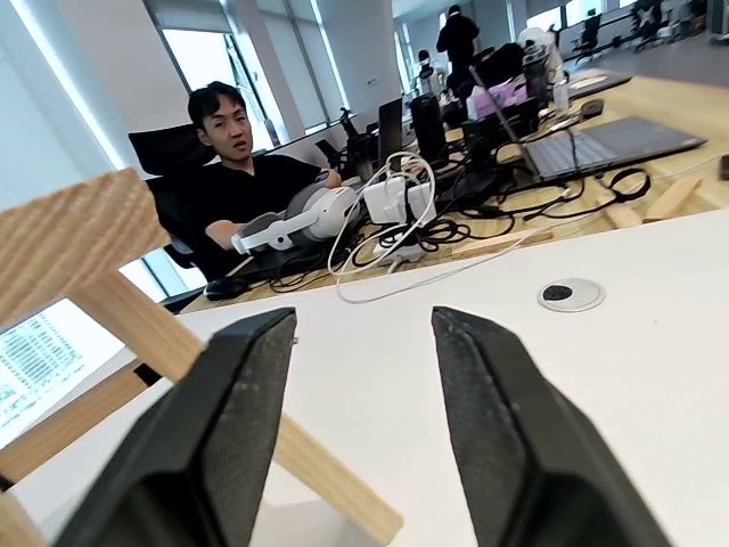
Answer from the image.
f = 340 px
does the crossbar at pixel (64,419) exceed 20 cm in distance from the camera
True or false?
false
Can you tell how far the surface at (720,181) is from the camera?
39.7 cm, roughly.
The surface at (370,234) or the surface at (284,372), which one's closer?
Looks like the surface at (284,372).
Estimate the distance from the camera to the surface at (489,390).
It's about 6.3 cm away.
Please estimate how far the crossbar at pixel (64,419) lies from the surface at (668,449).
29.7 cm
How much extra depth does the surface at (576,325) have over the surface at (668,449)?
Approximately 10.1 cm.
